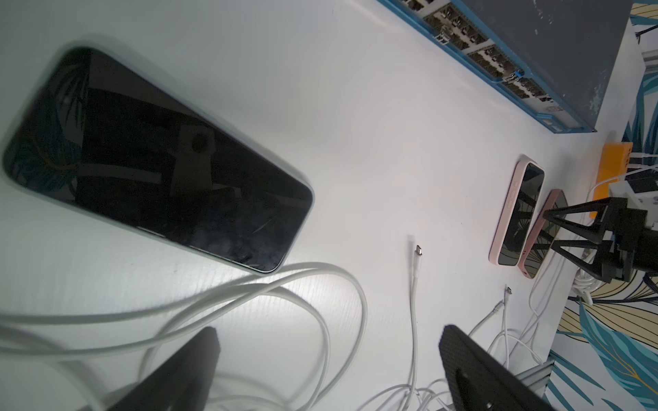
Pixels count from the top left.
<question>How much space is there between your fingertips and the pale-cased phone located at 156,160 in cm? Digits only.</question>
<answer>12.6</answer>
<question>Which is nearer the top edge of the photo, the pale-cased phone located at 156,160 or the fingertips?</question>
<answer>the pale-cased phone located at 156,160</answer>
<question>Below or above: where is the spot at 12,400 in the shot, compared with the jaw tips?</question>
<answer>below</answer>
